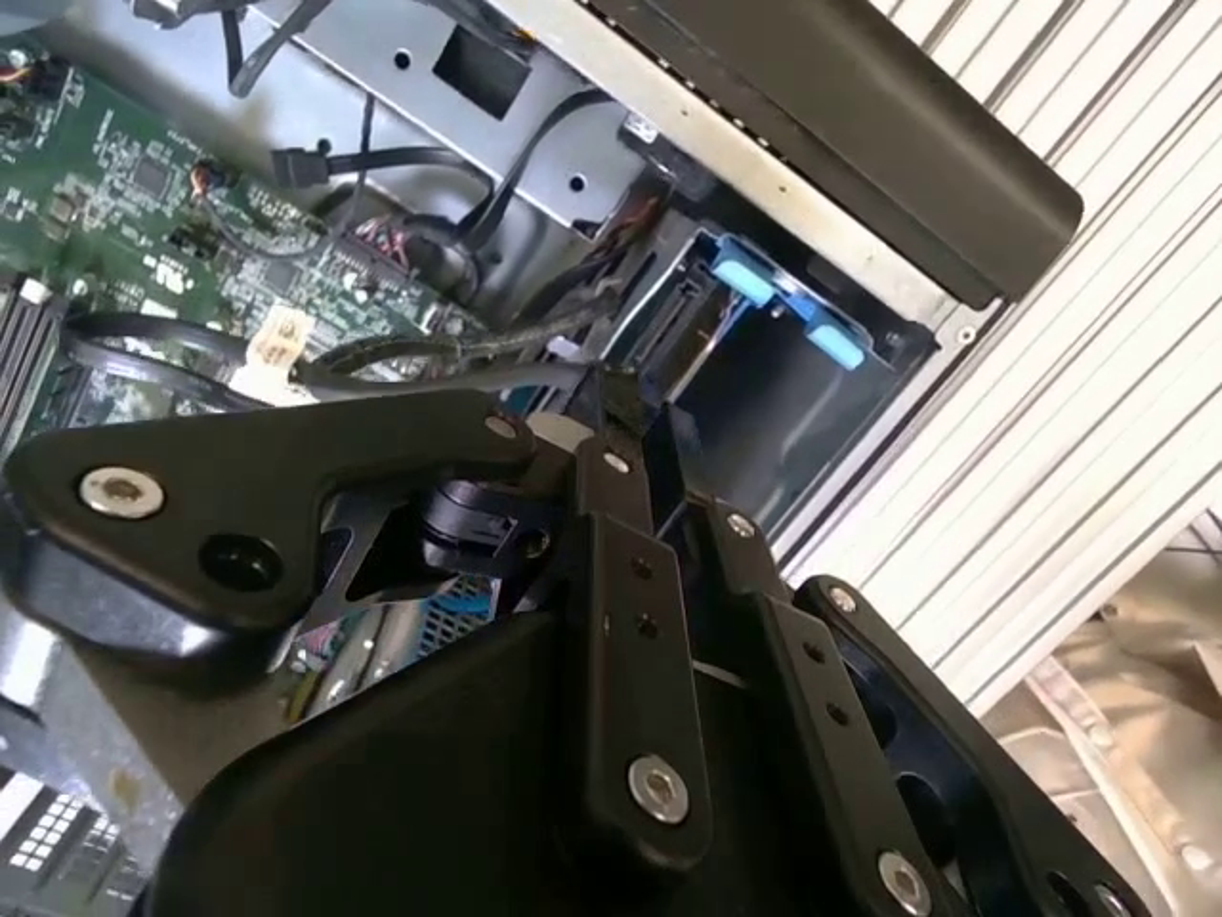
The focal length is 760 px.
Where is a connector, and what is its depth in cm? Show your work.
Position in the image: (298, 167)
Edges: (273, 168), (329, 168)
Size in pixels = 329 - 273 = 56 px
Real size: about 1.9 cm
Distance = focal length * real size / size in pixels = 760 * 1.9 / 56 = 25.8 cm
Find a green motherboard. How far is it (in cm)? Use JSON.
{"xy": [104, 224], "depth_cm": 30.4}
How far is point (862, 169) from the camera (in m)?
0.170
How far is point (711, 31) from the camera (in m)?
0.158
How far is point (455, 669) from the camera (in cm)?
7.5
